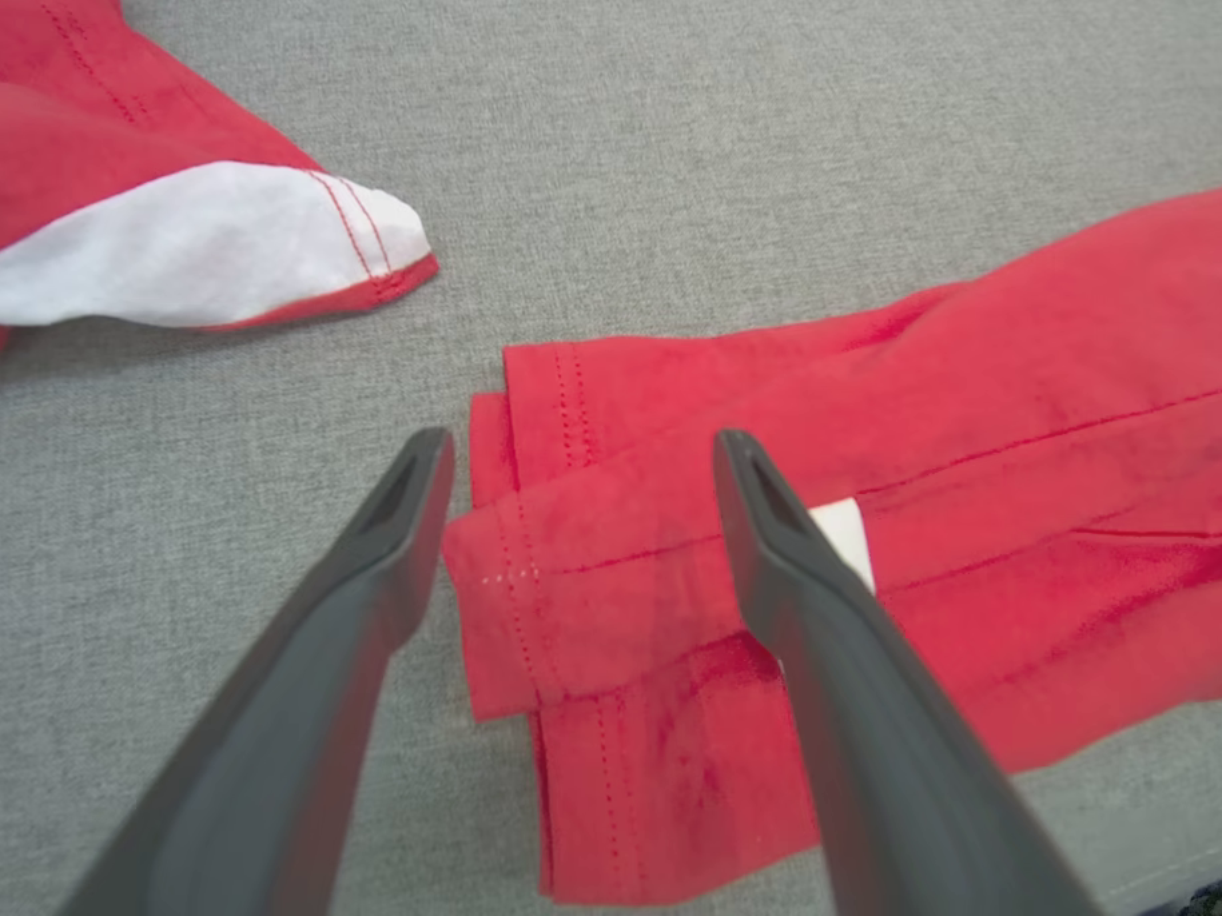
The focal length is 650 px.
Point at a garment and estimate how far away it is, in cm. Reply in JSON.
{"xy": [1106, 426], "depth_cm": 14.6}
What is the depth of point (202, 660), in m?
0.15
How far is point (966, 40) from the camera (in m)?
0.23
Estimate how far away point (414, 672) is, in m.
0.15
